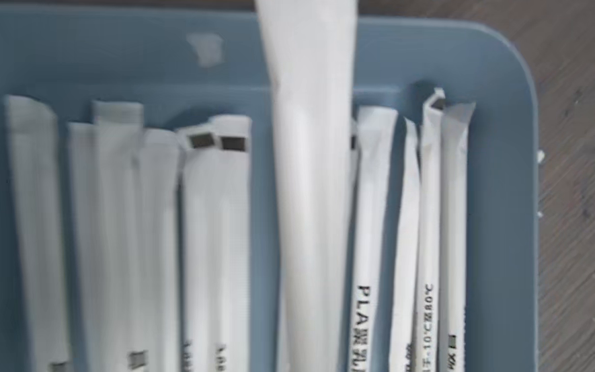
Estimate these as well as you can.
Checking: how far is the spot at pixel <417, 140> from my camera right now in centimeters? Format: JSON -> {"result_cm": 17.7}
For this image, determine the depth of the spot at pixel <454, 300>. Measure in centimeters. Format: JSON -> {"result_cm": 17.2}
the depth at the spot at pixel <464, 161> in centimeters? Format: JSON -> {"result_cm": 17.6}
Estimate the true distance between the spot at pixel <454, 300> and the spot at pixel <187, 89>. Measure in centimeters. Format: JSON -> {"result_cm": 12.3}
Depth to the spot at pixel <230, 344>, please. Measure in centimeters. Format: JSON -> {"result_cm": 15.7}
